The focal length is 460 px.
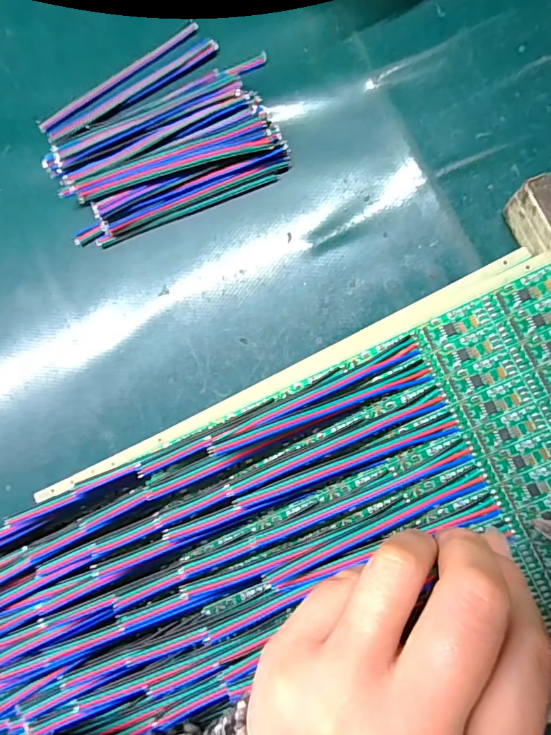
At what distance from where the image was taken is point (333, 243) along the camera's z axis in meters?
0.219

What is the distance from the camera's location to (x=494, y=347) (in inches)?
7.42

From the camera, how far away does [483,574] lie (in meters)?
0.128

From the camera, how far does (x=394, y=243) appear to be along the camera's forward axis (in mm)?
215

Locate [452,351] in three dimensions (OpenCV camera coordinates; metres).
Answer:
(0.074, -0.007, 0.191)

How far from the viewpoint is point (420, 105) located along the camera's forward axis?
8.58 inches

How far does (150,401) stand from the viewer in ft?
0.743

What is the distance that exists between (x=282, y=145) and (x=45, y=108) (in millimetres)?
133

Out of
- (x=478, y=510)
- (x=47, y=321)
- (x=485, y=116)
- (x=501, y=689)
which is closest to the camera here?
(x=501, y=689)

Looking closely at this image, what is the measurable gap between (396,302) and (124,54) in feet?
0.638

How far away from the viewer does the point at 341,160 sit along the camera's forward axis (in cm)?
22.1

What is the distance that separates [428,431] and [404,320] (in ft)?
0.156

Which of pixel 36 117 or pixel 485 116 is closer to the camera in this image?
pixel 485 116

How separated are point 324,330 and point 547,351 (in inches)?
3.67

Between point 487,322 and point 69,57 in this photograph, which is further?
point 69,57

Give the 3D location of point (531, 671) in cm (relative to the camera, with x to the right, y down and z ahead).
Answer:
(7.1, 8.4, 12.6)

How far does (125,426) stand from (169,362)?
3.9 centimetres

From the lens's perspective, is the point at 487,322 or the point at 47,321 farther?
the point at 47,321

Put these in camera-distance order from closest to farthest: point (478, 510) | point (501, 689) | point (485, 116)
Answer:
point (501, 689) < point (478, 510) < point (485, 116)

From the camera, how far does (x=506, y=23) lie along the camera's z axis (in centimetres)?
21.4

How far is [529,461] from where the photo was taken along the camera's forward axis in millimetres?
183

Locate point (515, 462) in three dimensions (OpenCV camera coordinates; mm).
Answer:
(97, 38, 184)
